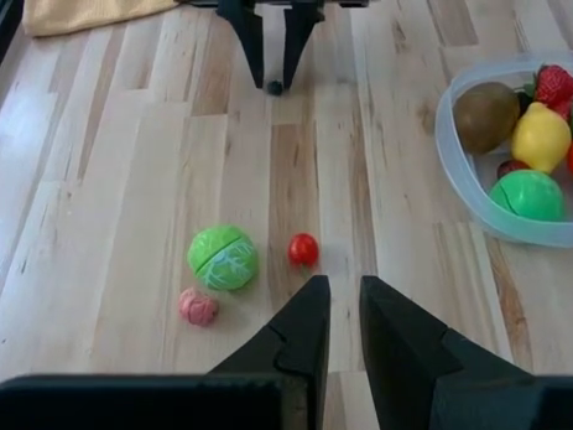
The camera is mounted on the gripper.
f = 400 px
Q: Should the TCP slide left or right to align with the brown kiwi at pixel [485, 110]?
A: right
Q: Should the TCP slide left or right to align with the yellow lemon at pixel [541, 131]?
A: right
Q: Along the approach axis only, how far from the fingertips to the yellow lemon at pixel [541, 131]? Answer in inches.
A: approx. 8.5 in
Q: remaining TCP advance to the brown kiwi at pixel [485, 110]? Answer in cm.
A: approx. 23.0 cm
